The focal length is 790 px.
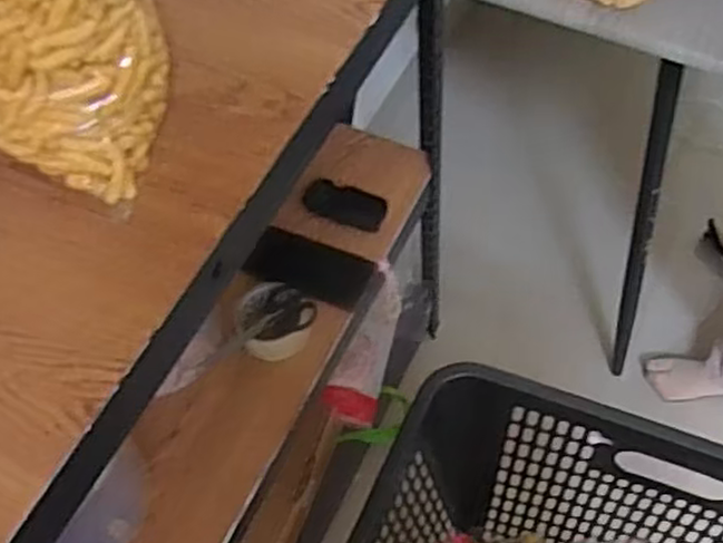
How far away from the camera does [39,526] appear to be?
0.539 metres

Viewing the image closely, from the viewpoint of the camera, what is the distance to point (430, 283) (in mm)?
1366

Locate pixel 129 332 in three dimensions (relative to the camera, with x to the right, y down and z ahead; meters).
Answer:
(-0.165, 0.047, 0.596)

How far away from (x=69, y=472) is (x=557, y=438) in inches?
14.59

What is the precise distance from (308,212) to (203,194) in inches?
16.12

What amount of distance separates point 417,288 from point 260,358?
1.571ft

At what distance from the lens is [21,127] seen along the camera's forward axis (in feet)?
2.090

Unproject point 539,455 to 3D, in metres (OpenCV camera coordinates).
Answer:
(0.157, 0.162, 0.664)

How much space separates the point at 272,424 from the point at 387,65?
0.891 metres

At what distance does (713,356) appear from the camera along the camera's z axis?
132.8cm

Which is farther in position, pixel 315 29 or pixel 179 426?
pixel 179 426

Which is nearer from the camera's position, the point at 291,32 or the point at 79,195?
the point at 79,195

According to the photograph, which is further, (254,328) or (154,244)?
(254,328)

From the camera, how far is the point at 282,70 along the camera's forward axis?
73.9 cm

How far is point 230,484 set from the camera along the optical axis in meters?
0.888

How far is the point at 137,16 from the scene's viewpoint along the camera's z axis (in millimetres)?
624

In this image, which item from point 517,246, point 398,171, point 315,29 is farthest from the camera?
point 517,246

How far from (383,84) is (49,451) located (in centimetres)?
118.2

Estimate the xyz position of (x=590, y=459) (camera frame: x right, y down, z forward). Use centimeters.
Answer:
(19.5, 16.0, 63.7)

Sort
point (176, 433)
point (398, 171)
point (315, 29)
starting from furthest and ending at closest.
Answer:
point (398, 171) → point (176, 433) → point (315, 29)

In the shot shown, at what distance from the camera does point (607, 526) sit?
27.94 inches

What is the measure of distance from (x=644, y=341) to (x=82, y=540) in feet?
4.878

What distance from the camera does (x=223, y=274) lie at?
649 millimetres
